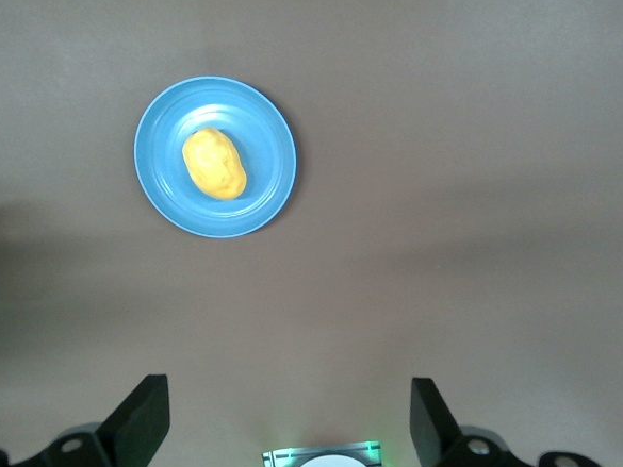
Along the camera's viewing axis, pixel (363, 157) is 0.54 meters out.
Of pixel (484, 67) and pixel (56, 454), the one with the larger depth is pixel (484, 67).
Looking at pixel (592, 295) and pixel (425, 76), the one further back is pixel (592, 295).
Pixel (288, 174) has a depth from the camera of 0.53 meters.
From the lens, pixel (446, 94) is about 0.51 meters away.
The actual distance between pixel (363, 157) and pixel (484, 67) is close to 0.18 meters.
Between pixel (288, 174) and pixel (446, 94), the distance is 0.22 meters.
